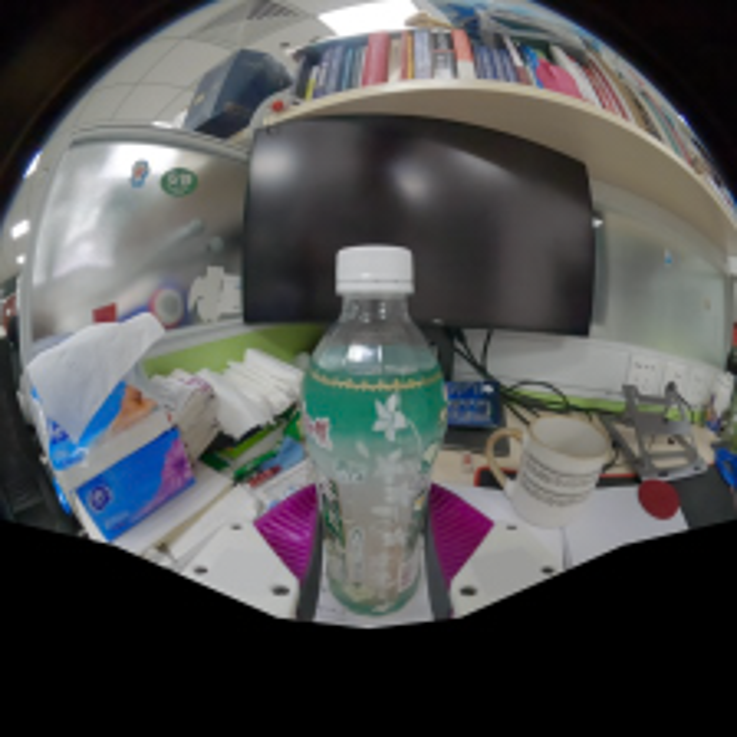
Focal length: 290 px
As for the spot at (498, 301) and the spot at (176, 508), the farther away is the spot at (498, 301).
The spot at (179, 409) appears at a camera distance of 8.7 inches.
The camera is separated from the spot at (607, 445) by 7.2 inches.
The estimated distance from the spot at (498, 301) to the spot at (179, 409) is 16.3 inches.
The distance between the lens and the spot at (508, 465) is 12.6 inches.
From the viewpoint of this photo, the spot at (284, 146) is 12.4 inches away.
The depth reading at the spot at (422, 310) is 15.3 inches.
